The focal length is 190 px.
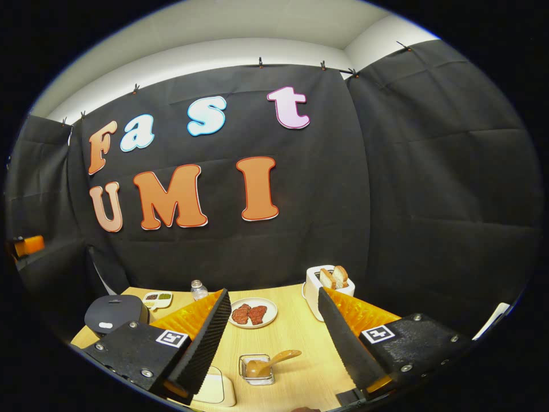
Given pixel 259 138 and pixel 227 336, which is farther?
pixel 259 138

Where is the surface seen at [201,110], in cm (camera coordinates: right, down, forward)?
(-34.4, -52.0, 71.9)

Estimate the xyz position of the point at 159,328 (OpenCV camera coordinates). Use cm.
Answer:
(-6.3, 7.7, 6.4)

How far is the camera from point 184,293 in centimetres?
75.3

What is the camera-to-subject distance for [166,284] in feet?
2.61

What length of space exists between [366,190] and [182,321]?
94.6cm

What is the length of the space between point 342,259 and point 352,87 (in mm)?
1131

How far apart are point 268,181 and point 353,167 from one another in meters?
0.43

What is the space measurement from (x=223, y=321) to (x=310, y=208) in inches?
29.74

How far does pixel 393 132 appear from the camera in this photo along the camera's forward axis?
645 mm

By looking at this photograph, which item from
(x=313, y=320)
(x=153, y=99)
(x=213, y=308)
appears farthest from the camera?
(x=153, y=99)

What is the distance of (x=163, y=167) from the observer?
2.392 feet

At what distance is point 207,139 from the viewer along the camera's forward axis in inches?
29.18

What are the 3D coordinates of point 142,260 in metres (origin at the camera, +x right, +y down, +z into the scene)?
(-0.715, 0.333, 0.767)

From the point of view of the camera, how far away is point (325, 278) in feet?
1.73

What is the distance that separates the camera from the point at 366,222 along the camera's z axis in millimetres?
865

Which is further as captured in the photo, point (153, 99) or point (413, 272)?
point (153, 99)

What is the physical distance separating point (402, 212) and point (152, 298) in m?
1.26

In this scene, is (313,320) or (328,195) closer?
(313,320)

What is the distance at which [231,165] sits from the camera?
2.527ft

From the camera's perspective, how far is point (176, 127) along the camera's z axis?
2.345ft

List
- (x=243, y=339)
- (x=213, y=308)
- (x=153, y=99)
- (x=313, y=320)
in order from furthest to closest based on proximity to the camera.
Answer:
(x=153, y=99) → (x=313, y=320) → (x=243, y=339) → (x=213, y=308)

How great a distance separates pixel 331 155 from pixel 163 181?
0.80 metres
